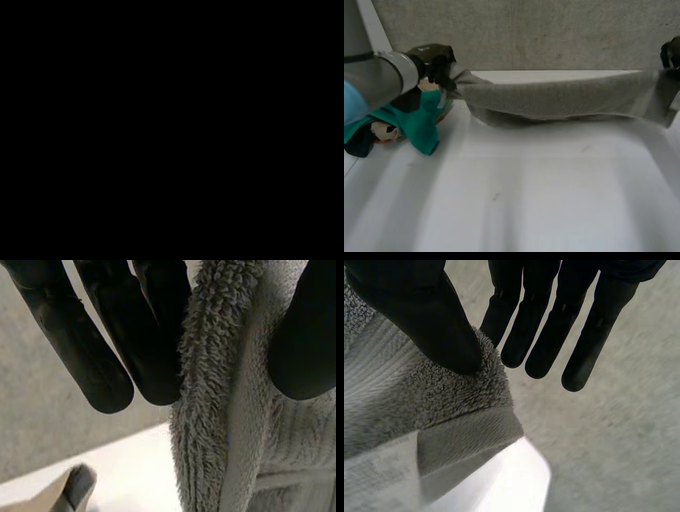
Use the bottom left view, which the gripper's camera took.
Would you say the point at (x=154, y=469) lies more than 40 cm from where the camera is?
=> Yes
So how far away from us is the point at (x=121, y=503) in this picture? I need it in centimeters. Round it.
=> 47 cm
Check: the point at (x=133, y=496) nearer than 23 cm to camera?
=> No
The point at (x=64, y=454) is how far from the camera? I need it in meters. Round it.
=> 0.65 m
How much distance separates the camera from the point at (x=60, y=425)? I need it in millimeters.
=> 634 mm
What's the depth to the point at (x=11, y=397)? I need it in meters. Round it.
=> 0.60 m
